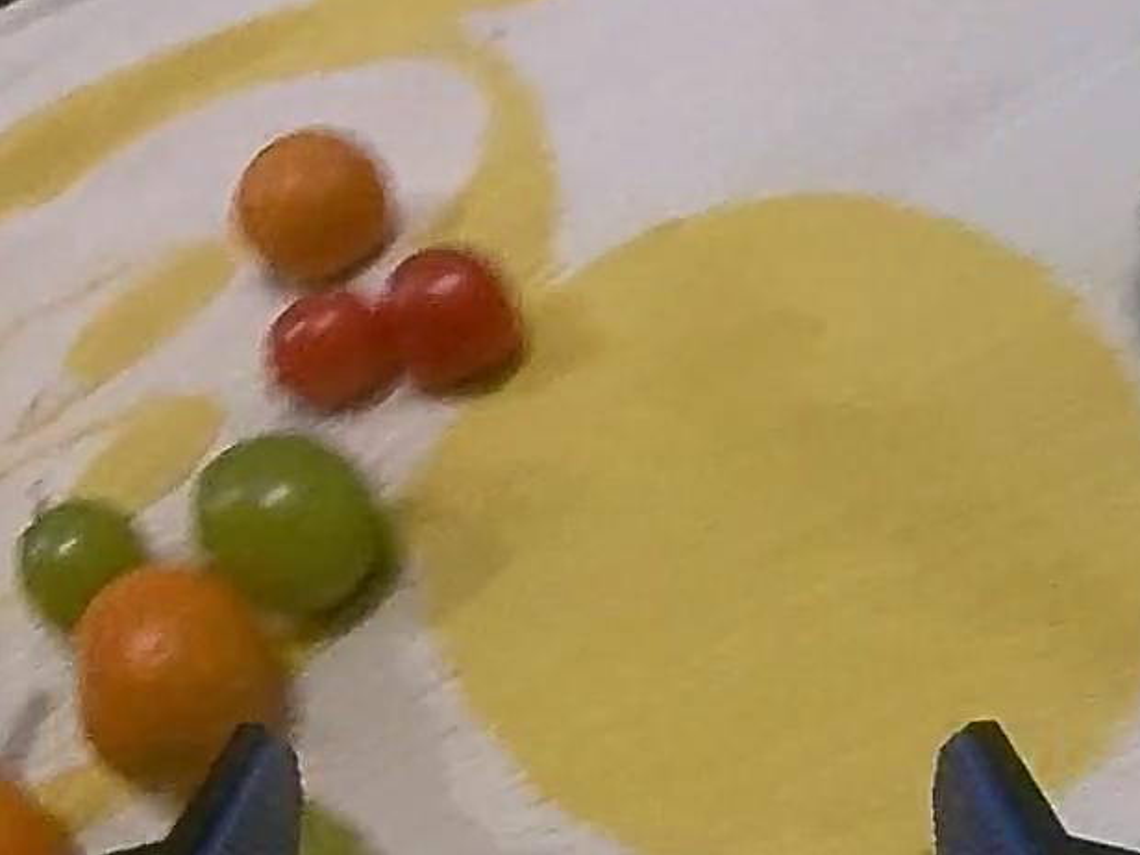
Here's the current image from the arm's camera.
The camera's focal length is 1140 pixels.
Which is nearer to bumping into the bottom border of the picture: the green tomato at (285,515) or the small orange fruit at (317,213)?
Answer:
the green tomato
Would the centre of the photo get closer to the small orange fruit at (317,213) if the small orange fruit at (317,213) were nudged slightly rightward?
Answer:
yes
